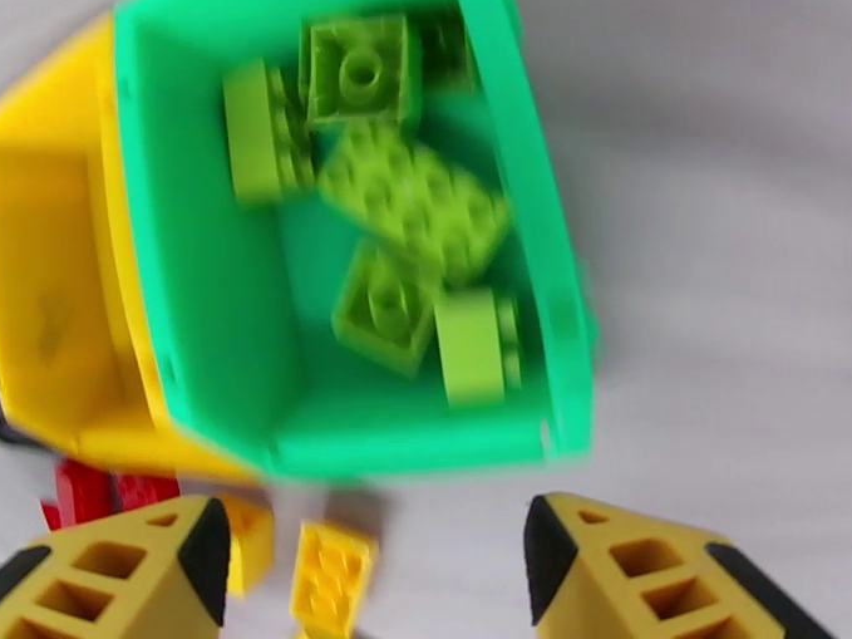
Query: Would the green bin located at (201, 291) be on the left or right hand side of a person looking over the camera's shoulder?
A. right B. left
Result: B.
Query: Of the two sideways gaps around the green bin located at (201, 291), is the gap to the left border the smaller one?
A. yes B. no
Result: A.
